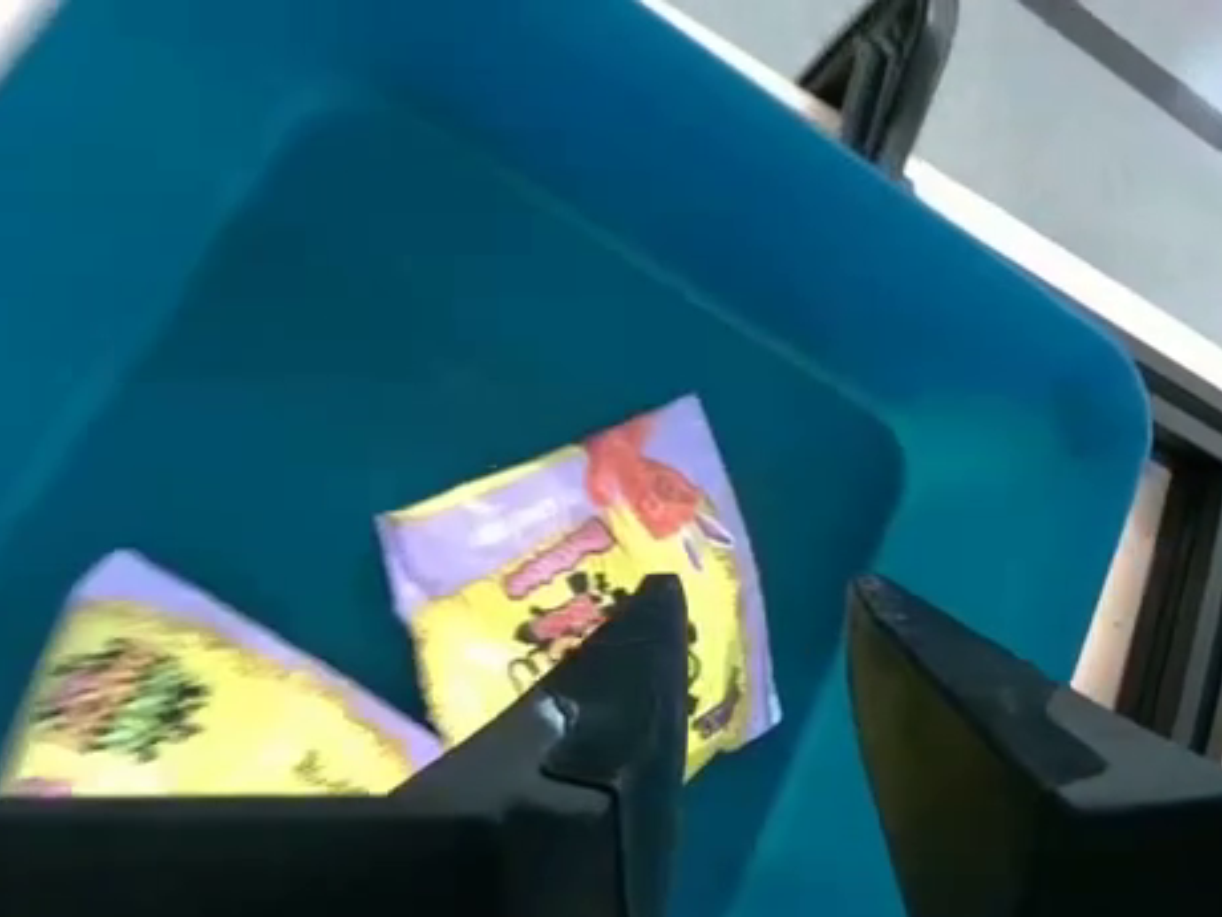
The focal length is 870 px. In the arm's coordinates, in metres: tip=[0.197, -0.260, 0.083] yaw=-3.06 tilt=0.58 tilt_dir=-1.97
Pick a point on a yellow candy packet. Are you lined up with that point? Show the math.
Yellow candy packet: pixel (516, 554)
Where the gripper would land: (639, 613)
Error right in the image ≈ -0.028 m
Error up in the image ≈ 0.012 m
Image right, in the arm's axes = (cos(yaw), sin(yaw)) = (cos(-3.06), sin(-3.06)) = (-0.997, -0.082)
Image up, in the arm's axes = (-sin(yaw), cos(yaw)) = (0.082, -0.997)
Move = error right · image right + error up · image up = -0.028 · (-0.997, -0.082) + 0.012 · (0.082, -0.997) = (0.029, -0.010) m
New position = tip + move = (0.197, -0.260) + (0.029, -0.010) = (0.226, -0.270) m
Length of the move = √(0.029² + (-0.010)²) = 0.031 m
Lined up (within 0.02 m)? 0.031 ≥ 0.02, so no
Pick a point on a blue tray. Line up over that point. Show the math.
Blue tray: pixel (317, 248)
Where the gripper would land: (639, 613)
Error right in the image ≈ -0.071 m
Error up in the image ≈ 0.076 m
Image right, in the arm's axes = (cos(yaw), sin(yaw)) = (cos(-3.06), sin(-3.06)) = (-0.997, -0.082)
Image up, in the arm's axes = (-sin(yaw), cos(yaw)) = (0.082, -0.997)
Move = error right · image right + error up · image up = -0.071 · (-0.997, -0.082) + 0.076 · (0.082, -0.997) = (0.077, -0.070) m
New position = tip + move = (0.197, -0.260) + (0.077, -0.070) = (0.274, -0.330) m
Length of the move = √(0.077² + (-0.070)²) = 0.104 m
Already lined up (within 0.02 m)? 0.104 ≥ 0.02, so no
